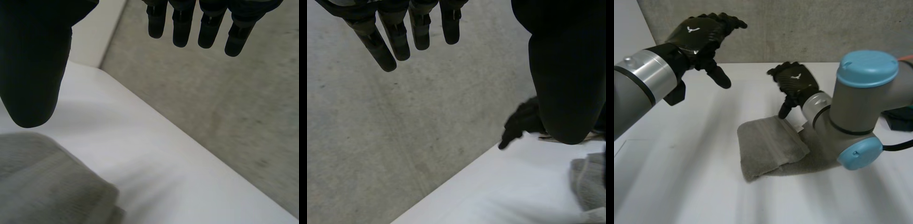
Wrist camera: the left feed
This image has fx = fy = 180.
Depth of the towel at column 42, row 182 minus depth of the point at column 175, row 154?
-25.3 centimetres
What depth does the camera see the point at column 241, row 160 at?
56.9 centimetres
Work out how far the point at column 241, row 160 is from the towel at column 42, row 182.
54.8 centimetres
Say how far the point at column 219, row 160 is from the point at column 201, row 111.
17.2 centimetres
